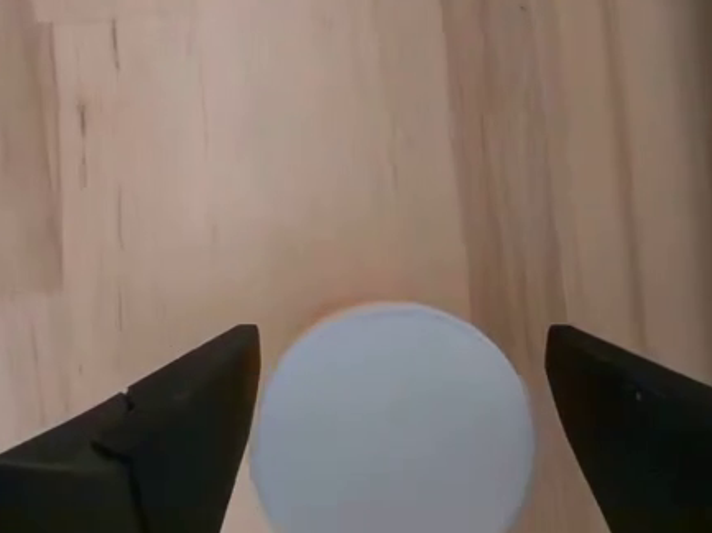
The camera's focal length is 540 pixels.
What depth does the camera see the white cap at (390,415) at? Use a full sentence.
From the lens, the white cap at (390,415) is about 80 millimetres away.

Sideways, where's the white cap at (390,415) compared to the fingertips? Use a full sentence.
To line the gripper up with the white cap at (390,415), it needs to move 6 millimetres left.

